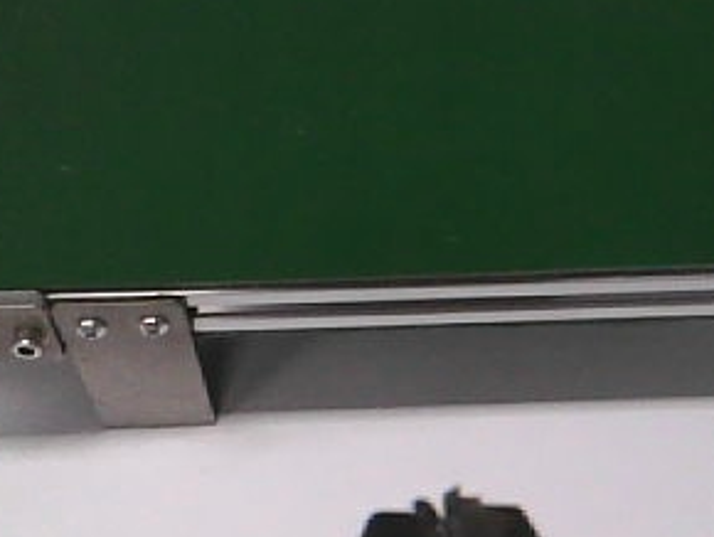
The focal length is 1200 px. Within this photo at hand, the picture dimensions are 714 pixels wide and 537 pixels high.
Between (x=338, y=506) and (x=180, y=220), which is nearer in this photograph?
(x=180, y=220)

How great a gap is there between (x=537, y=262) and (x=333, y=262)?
2.08 inches

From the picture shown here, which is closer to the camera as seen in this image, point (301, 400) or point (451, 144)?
point (451, 144)

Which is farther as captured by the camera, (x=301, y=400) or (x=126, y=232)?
(x=301, y=400)

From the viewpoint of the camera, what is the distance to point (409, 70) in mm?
348

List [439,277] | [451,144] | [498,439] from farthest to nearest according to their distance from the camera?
[498,439], [451,144], [439,277]

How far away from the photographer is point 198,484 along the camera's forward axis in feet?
1.167

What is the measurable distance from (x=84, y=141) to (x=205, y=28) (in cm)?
5.2

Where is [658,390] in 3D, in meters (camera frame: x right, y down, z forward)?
(0.093, 0.038, 0.367)

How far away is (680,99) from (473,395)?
4.23 inches

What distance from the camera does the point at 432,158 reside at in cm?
33.0

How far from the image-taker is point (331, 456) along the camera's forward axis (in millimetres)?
359

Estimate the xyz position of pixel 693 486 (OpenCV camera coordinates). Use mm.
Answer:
(99, 64, 349)

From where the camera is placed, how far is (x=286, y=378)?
1.228 feet

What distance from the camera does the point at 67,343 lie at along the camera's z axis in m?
0.325

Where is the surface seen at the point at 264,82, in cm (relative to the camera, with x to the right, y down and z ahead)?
(-2.6, -5.3, 34.7)

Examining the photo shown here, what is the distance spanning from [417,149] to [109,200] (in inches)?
3.28

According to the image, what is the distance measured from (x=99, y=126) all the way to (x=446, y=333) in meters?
0.122

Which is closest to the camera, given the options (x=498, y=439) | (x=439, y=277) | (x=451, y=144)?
(x=439, y=277)

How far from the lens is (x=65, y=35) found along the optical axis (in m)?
0.359

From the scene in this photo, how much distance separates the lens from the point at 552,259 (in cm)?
31.0

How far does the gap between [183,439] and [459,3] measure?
154 millimetres

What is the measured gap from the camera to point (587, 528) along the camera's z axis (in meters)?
0.343
